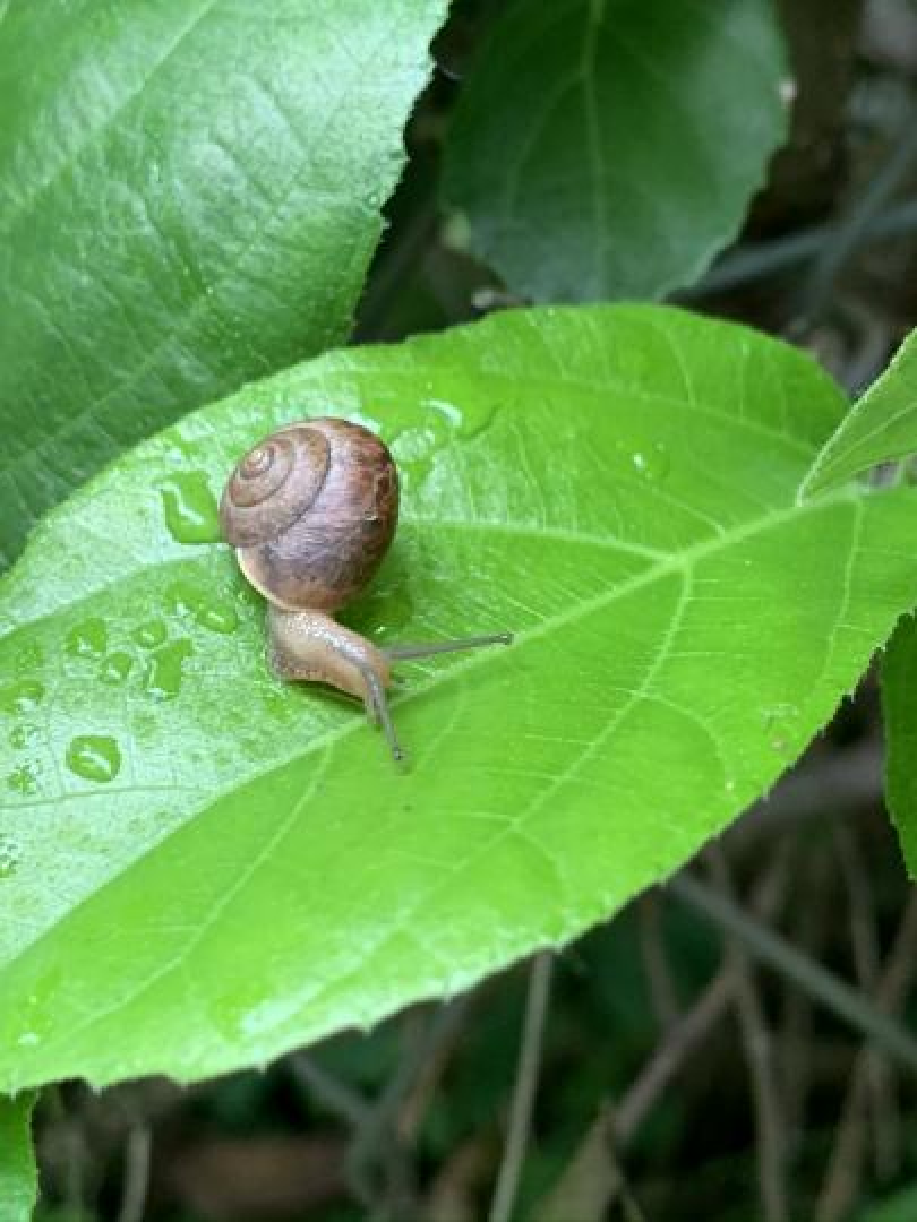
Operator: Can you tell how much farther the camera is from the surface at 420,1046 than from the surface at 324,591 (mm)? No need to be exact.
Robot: 89 mm
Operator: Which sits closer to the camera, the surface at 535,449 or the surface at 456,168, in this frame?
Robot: the surface at 535,449
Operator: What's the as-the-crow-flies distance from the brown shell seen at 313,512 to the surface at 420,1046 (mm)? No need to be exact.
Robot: 105 mm
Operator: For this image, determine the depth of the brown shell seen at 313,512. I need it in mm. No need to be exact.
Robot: 222 mm
